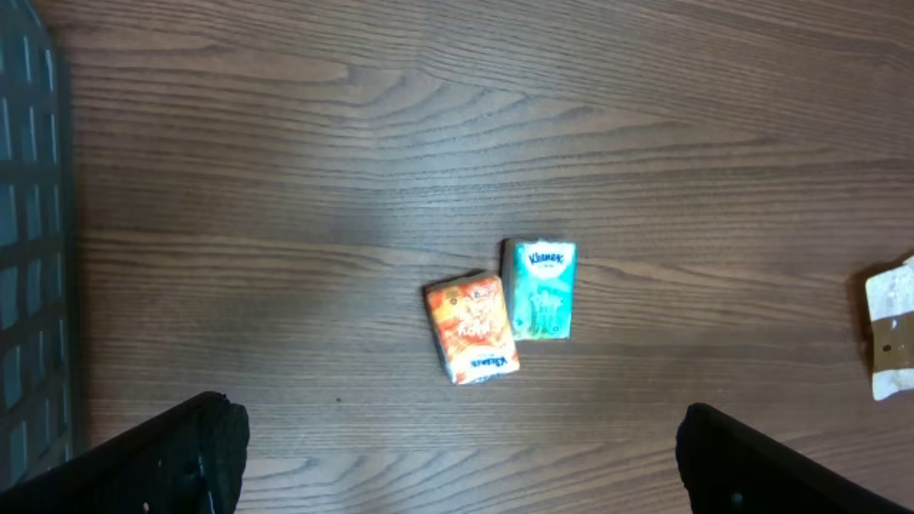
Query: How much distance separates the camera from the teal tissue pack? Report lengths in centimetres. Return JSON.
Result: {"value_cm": 33.6}
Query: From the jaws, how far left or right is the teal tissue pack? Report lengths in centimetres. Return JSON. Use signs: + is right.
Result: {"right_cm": 5.9}
